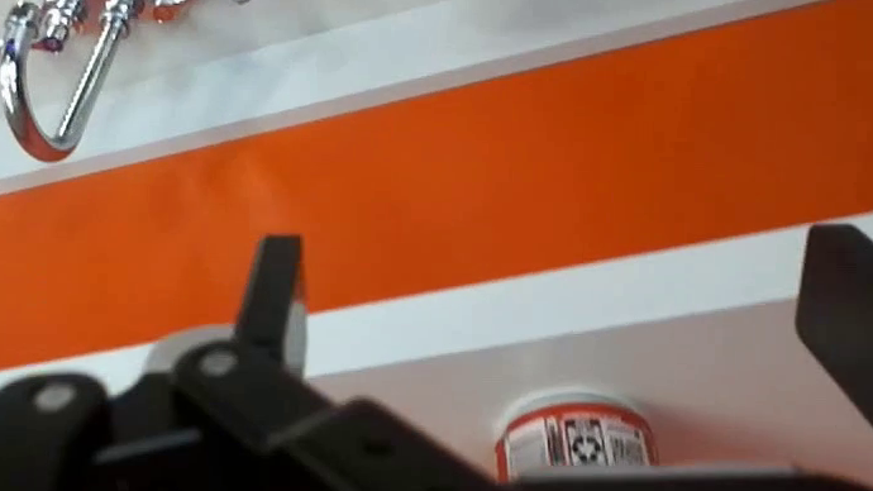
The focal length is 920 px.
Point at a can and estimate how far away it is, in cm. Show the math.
Location: (569, 427)
Opposite edges: (497, 439), (648, 424)
Size in the image = sqrt((648 - 497)^2 + (439 - 424)^2) = 152 px
Physical size: about 5.2 cm
Depth = focal length * physical size / size in the image = 920 * 5.2 / 152 = 31.5 cm
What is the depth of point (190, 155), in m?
0.793
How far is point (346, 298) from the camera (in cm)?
62.9
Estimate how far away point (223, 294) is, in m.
0.666
